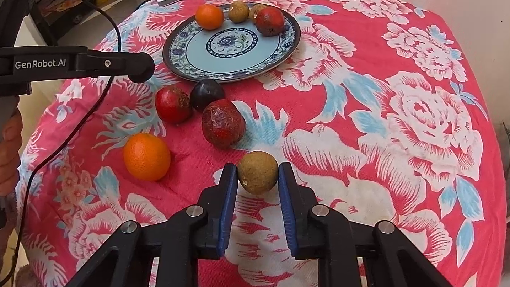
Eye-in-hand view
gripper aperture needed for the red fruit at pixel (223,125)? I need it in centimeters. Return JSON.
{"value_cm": 3}
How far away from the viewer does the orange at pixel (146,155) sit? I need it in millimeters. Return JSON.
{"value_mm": 129}
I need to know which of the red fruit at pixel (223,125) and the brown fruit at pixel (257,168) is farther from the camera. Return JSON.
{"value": "red fruit"}
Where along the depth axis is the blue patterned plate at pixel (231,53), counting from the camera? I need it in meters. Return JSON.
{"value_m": 0.22}
